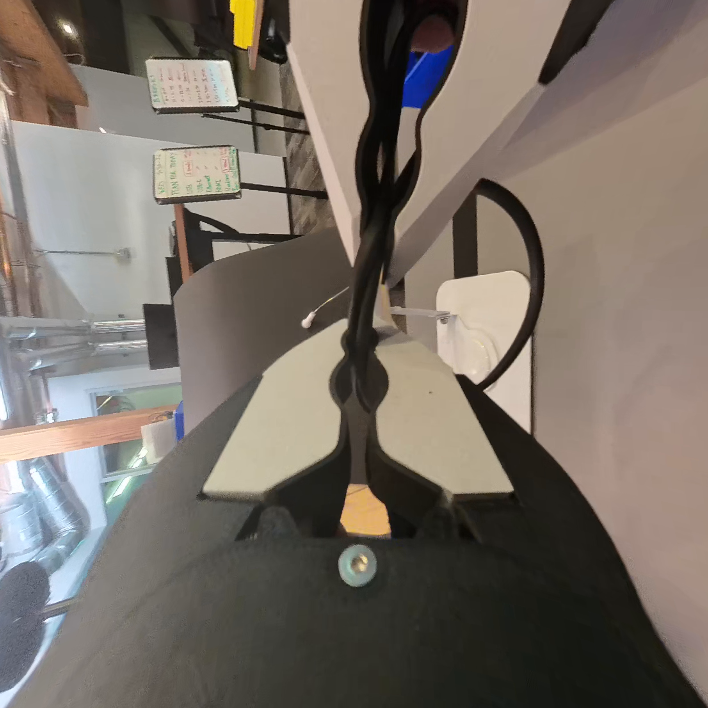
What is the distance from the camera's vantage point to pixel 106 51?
4.900 metres

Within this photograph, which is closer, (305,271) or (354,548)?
(354,548)

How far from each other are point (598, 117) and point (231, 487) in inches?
15.13

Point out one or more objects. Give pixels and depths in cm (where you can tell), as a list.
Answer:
- grey desk [635, 296]: 25.4 cm
- black cable [367, 272]

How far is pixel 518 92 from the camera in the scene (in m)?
0.067

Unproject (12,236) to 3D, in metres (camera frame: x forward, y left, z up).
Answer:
(3.148, 3.358, 1.167)

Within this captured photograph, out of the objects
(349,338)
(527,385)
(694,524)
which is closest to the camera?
(349,338)

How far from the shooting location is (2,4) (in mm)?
3767

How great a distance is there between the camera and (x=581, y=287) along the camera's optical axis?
29.2 centimetres

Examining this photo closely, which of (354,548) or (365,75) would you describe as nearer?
(354,548)

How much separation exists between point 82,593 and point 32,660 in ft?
6.922

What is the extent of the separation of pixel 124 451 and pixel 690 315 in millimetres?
4525

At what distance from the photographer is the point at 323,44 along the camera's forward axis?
73 millimetres

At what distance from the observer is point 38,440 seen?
6.945ft

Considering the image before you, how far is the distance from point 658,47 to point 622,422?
0.954ft

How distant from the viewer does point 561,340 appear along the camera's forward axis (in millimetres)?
315

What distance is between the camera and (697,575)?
0.239 m

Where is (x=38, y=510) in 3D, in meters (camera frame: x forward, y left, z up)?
(2.797, 2.698, -1.333)
